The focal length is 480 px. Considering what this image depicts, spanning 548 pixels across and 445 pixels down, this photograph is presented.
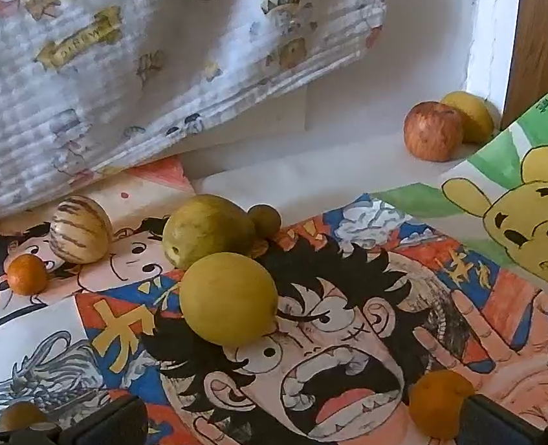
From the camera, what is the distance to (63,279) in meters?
0.357

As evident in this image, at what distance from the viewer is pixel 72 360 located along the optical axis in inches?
11.05

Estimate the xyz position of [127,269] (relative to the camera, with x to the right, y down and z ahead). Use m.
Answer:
(-0.114, 0.034, 0.364)

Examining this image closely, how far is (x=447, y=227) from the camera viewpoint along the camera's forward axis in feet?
1.268

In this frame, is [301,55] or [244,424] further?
[301,55]

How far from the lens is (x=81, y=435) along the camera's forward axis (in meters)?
0.091

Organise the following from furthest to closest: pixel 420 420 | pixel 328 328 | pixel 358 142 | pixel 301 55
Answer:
pixel 358 142
pixel 301 55
pixel 328 328
pixel 420 420

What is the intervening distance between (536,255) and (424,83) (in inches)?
10.32

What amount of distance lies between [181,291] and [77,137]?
0.177 metres

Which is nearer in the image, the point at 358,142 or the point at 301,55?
the point at 301,55

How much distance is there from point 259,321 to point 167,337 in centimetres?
6.9

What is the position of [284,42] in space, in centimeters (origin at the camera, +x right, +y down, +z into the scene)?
(0.7, -15.9, 40.7)

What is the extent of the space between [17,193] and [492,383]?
1.283ft

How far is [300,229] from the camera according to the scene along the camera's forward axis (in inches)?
15.60

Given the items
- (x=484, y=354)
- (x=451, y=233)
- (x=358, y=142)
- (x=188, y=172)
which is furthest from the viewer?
(x=358, y=142)

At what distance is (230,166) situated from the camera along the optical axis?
48.4 cm

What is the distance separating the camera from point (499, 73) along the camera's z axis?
0.505 m

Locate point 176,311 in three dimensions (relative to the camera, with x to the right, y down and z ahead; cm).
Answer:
(-6.7, 5.9, 32.1)

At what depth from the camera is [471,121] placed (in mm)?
495

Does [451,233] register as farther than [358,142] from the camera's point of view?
No

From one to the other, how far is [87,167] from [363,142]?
0.287 meters

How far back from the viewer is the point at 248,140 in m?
0.483

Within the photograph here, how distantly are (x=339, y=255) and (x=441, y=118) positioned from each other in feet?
0.681
